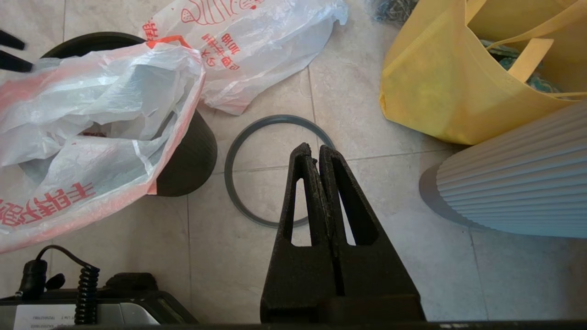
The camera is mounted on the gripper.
Q: closest to cam between the spot at x=510, y=290 and the spot at x=482, y=75? Use a full sentence.
A: Depth-wise, of the spot at x=510, y=290 and the spot at x=482, y=75, the nearer is the spot at x=482, y=75.
Q: Please estimate how far the spot at x=173, y=234 lies from the spot at x=413, y=167. I need it in m. Use a full sentence.
A: The distance from the spot at x=173, y=234 to the spot at x=413, y=167 is 0.555 meters.
Q: Check: the spot at x=173, y=234 nearer than 0.4 meters to camera?
A: No.
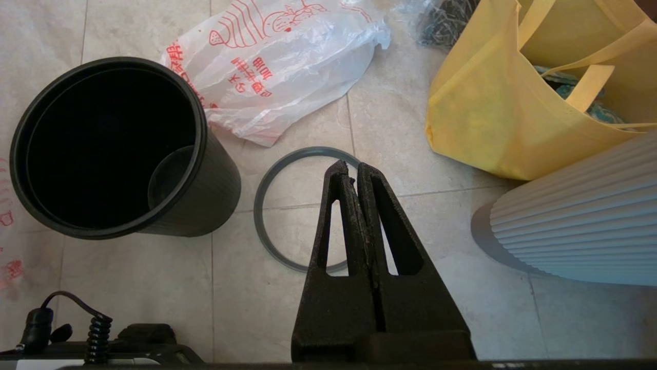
Q: closest to cam between the spot at x=285, y=313 and the spot at x=528, y=112? Use a full sentence.
A: Depth-wise, of the spot at x=285, y=313 and the spot at x=528, y=112, the nearer is the spot at x=528, y=112.
Q: Please estimate how far the spot at x=285, y=179 lies from the new bag at x=277, y=67. I need it in m. Use a full sentence.
A: The distance from the spot at x=285, y=179 to the new bag at x=277, y=67 is 0.220 meters.
Q: Check: the new bag at x=277, y=67 nearer than 0.4 meters to camera?
A: No.
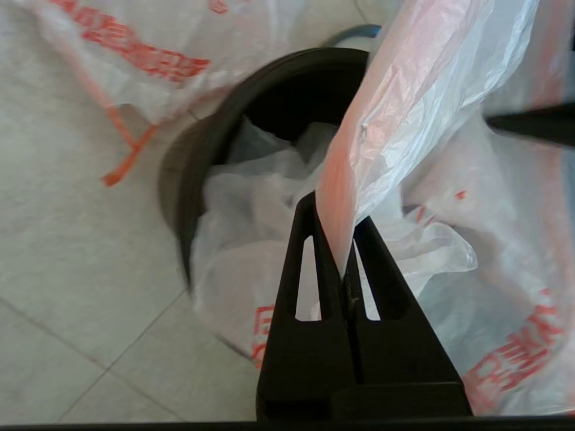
Q: closest to cam between the full trash bag at x=150, y=54 and the spot at x=38, y=288? Use a full sentence.
A: Depth-wise, of the full trash bag at x=150, y=54 and the spot at x=38, y=288, the nearer is the full trash bag at x=150, y=54.
Q: Please estimate how far the full trash bag at x=150, y=54 lies from the spot at x=38, y=288. I need it in m. Use a full sentence.
A: The distance from the full trash bag at x=150, y=54 to the spot at x=38, y=288 is 0.298 meters.
Q: Check: the spot at x=2, y=411 nearer than 0.2 meters to camera?
A: No.
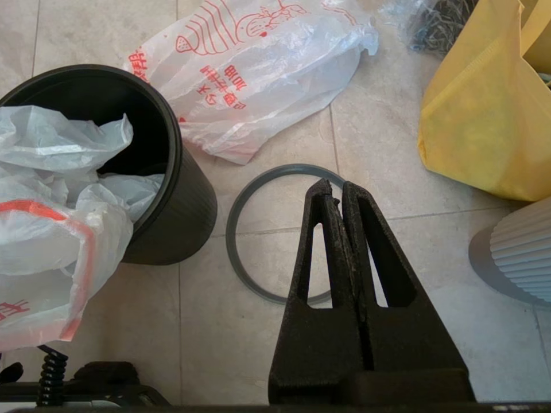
Q: closest to cam between the spot at x=548, y=201 and the spot at x=492, y=209? Use a full sentence.
A: Depth-wise, of the spot at x=548, y=201 and the spot at x=492, y=209, the nearer is the spot at x=548, y=201.
Q: Please estimate how far the spot at x=548, y=201 lies from the spot at x=146, y=356. I need it in m. Use a full sentence.
A: The distance from the spot at x=548, y=201 to the spot at x=146, y=356 is 0.663 meters.
Q: Check: the spot at x=251, y=77 nearer than 0.85 meters to camera?
A: Yes.
